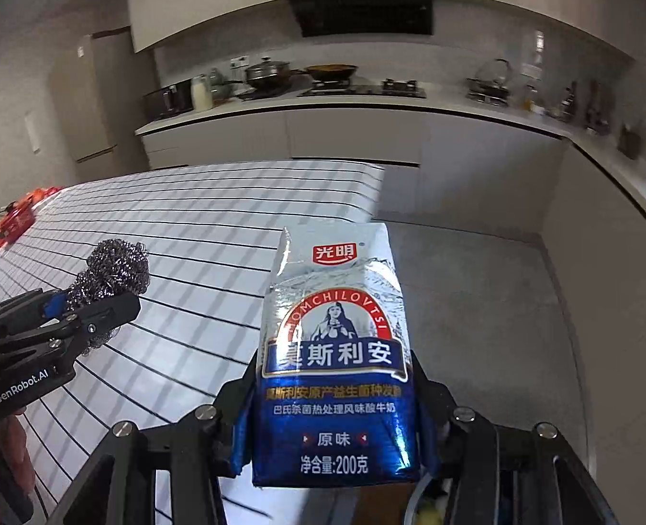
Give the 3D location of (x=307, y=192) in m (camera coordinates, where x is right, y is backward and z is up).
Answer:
(-0.024, -0.463, 0.113)

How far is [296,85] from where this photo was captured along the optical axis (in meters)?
1.84

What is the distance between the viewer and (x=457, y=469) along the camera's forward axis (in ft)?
0.18

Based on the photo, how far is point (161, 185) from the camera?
1.948 feet

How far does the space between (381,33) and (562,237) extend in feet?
5.48

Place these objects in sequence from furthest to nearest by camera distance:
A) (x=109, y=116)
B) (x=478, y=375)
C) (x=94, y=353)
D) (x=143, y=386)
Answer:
(x=109, y=116), (x=478, y=375), (x=94, y=353), (x=143, y=386)

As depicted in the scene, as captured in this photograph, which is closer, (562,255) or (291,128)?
(562,255)

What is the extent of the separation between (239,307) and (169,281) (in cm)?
11.8

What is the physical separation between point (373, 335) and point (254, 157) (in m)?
1.90

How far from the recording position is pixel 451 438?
6.6cm

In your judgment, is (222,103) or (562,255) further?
(222,103)

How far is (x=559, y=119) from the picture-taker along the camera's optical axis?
1249mm

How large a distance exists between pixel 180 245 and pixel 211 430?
37.3 cm

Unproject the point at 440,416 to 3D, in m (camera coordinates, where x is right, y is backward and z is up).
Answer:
(0.034, -0.072, -0.044)

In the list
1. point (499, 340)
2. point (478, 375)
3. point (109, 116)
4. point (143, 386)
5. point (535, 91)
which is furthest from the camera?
point (109, 116)

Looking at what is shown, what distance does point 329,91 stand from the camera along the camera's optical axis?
153.9cm

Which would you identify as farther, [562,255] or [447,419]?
[562,255]

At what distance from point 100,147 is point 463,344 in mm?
2816

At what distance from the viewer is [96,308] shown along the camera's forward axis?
0.12 metres

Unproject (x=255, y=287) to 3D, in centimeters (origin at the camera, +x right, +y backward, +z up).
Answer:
(-7.3, -31.1, -2.6)

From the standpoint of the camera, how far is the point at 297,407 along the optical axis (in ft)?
0.27

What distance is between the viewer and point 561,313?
1.17 m

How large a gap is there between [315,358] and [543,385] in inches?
53.25
